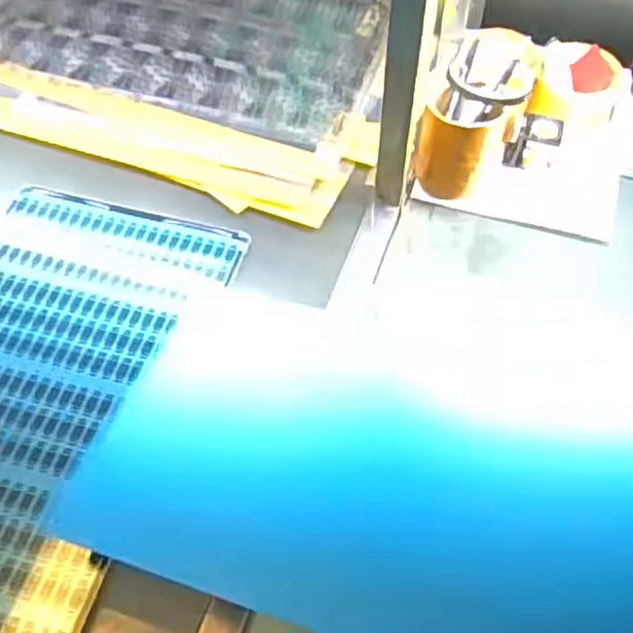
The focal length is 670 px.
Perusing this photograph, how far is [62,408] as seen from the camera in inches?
23.50

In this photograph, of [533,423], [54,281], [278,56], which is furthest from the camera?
[278,56]

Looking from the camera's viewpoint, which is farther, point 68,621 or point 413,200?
point 413,200

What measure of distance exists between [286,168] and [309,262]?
12.2 centimetres

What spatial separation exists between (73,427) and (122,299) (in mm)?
137

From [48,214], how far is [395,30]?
401 millimetres

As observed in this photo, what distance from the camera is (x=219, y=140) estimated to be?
2.508 ft

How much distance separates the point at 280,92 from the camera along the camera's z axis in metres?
0.811

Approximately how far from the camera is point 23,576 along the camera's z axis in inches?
20.45

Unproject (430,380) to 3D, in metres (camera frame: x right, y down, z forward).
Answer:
(0.108, 0.060, 0.618)

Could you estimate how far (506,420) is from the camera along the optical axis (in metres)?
0.570

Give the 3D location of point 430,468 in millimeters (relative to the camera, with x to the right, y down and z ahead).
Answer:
(104, 138, 595)

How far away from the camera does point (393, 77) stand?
1.939 feet

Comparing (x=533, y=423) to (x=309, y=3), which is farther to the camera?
(x=309, y=3)

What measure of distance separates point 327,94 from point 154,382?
1.341ft

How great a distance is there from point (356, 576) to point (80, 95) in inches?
24.48

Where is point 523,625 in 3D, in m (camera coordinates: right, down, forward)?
(0.168, 0.250, 0.522)

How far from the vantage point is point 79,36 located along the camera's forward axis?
0.873m

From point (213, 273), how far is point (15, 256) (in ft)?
0.660

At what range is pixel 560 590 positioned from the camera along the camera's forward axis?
1.682 ft

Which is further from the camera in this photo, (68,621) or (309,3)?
(309,3)

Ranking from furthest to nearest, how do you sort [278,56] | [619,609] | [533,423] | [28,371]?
[278,56]
[28,371]
[533,423]
[619,609]

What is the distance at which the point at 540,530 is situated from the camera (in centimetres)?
53.4
